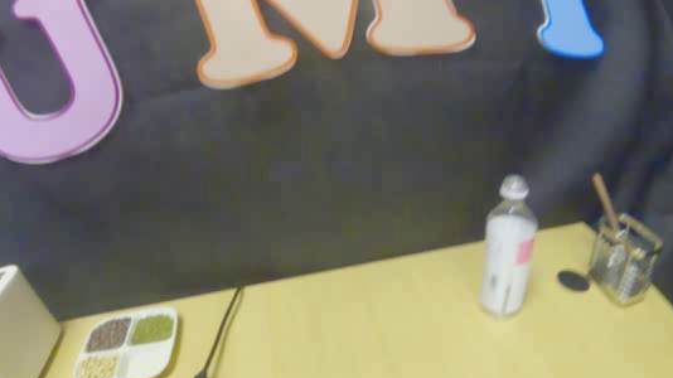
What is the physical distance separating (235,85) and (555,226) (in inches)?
22.89

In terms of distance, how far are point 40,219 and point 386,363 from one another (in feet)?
1.73

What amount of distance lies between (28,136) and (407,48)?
501mm

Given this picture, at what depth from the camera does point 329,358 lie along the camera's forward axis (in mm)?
453

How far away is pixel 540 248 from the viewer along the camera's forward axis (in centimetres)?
63.8

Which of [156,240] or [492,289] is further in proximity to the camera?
[156,240]

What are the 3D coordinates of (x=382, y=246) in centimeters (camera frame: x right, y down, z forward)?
(7.2, 9.7, 62.1)

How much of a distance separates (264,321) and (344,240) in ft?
0.60

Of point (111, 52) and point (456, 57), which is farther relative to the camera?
point (456, 57)

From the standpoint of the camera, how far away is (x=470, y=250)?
65.2 cm

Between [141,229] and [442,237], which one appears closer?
[141,229]

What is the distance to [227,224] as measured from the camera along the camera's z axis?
55.5cm

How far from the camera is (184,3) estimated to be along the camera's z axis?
416 millimetres

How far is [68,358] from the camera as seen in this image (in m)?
0.47

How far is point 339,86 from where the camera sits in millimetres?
499

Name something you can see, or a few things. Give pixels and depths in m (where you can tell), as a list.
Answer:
- small bottle (509,247): 0.442 m
- glass holder (621,258)

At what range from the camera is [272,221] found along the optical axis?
56.6 cm

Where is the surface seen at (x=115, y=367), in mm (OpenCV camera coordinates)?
(-298, 268, 436)
